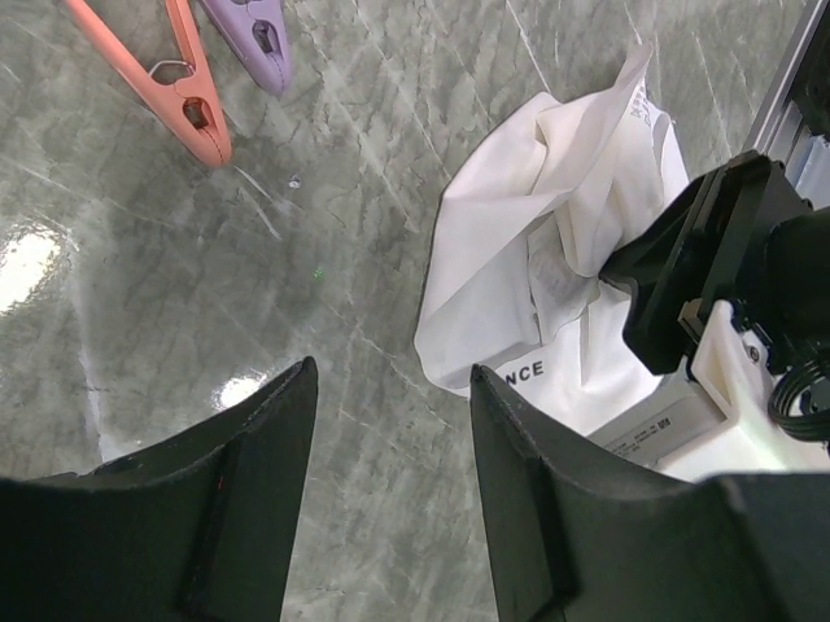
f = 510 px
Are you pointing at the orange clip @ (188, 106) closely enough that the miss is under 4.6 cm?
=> no
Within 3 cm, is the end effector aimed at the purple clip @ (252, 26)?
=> no
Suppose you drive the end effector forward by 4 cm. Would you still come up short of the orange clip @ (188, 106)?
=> yes
